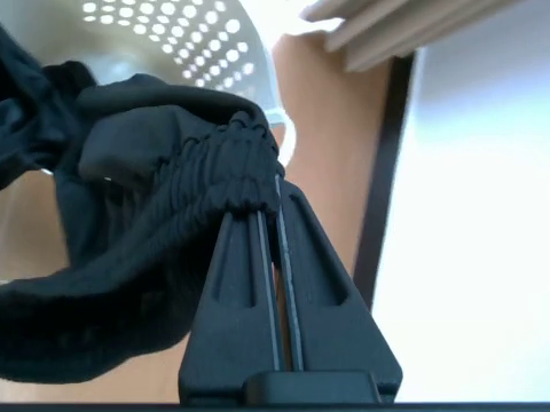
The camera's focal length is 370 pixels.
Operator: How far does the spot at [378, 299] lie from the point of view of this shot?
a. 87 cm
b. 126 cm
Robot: a
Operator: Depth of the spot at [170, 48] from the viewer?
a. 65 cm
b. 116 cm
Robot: a
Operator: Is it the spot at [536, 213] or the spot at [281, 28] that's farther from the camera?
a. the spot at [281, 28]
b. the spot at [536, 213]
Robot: a
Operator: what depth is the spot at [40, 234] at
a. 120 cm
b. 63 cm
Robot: b
